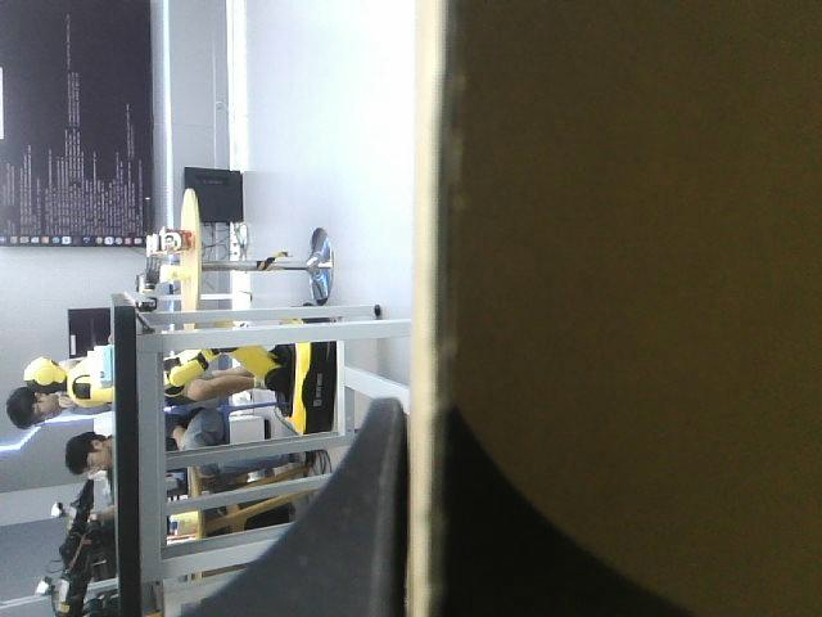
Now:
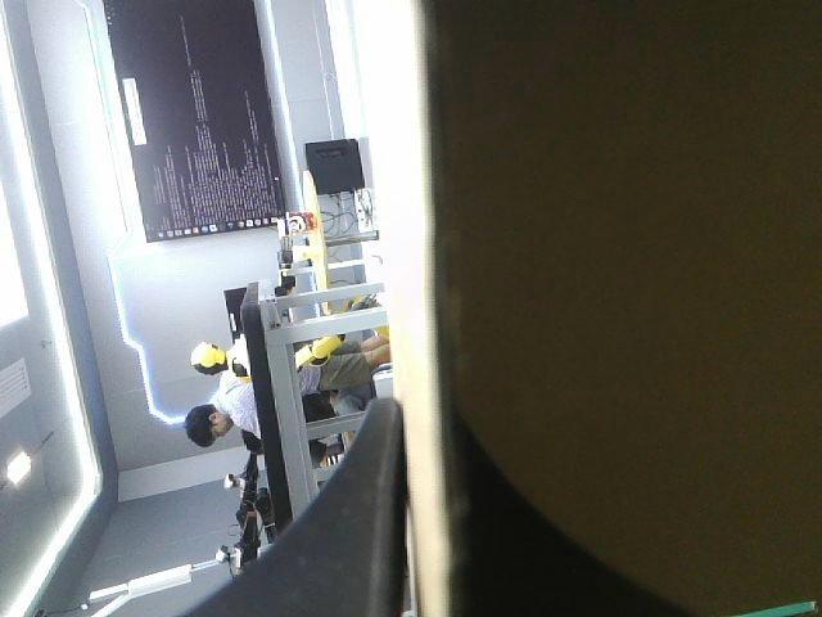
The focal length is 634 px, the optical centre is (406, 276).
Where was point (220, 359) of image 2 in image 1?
[59, 377]
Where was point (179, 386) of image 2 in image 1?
[1, 409]
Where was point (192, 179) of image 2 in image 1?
[50, 185]
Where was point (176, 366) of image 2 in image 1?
[0, 386]
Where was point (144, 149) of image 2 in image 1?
[1, 145]
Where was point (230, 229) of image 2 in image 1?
[86, 244]
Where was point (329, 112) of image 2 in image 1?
[215, 140]
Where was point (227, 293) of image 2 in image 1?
[73, 312]
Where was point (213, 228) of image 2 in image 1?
[66, 240]
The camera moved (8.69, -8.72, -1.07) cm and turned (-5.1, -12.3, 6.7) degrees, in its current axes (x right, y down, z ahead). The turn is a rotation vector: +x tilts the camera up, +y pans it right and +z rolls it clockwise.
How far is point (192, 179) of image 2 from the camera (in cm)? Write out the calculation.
Same point in image 1: (50, 185)
Lens distortion: small
Corrected for the turn = (50, 185) rotated by (5.1, 12.3, -6.7) degrees = (198, 169)
Parallax in y = 169 - 179 = -10 px
Pixels from centre = 169 - 276 = -107 px
Depth = (focal length × move down - pixels from centre × move ahead) / parallax = (634 × (-8.72) - (-107) × (-1.07)) / (-10) = (-5528.48 - 114.49) / (-10) = -5642.97 / (-10) = 564.3 cm
